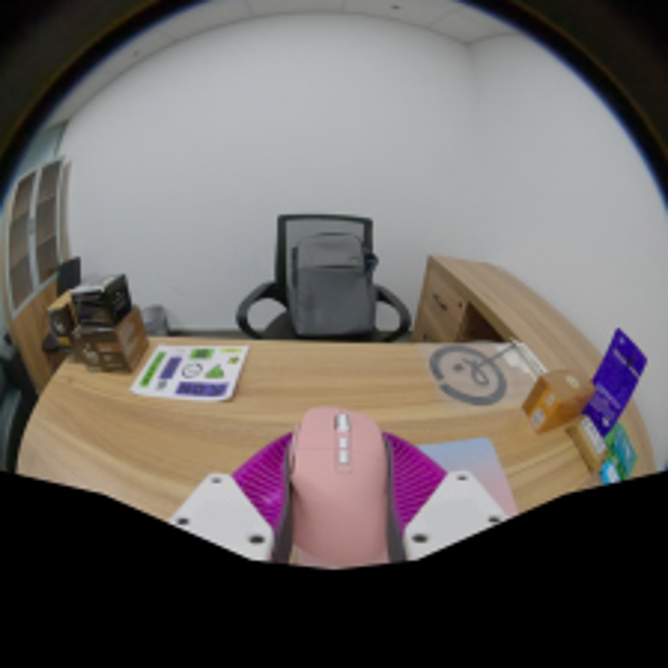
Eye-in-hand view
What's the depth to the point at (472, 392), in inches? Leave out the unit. 15.5
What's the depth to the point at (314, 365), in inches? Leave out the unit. 17.3
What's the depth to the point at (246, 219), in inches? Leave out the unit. 53.6
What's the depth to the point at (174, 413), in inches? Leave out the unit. 12.5
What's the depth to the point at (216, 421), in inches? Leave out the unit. 12.6
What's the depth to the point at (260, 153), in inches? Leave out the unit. 45.9
